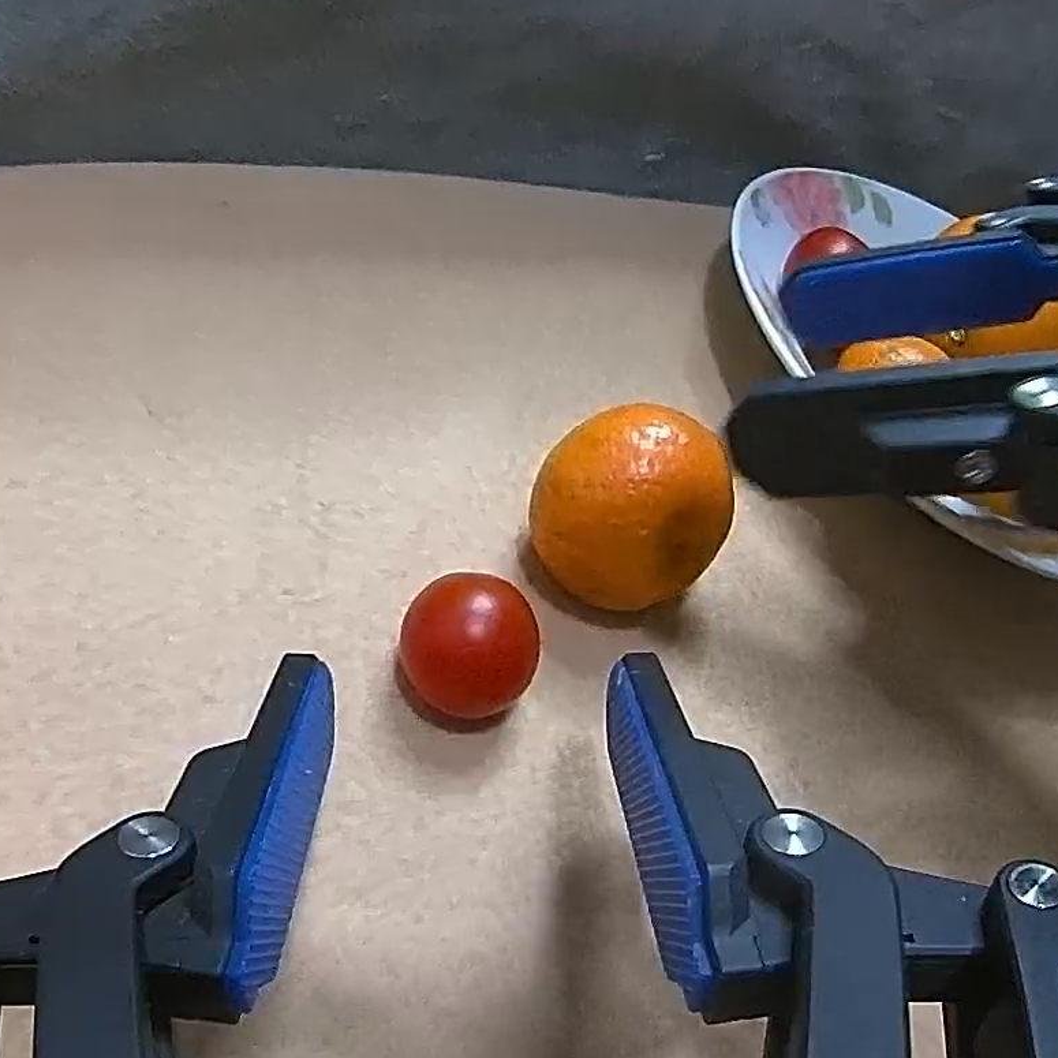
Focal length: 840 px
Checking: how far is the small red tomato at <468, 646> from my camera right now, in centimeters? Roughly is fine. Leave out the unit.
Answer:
13
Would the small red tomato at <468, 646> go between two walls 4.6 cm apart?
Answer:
yep
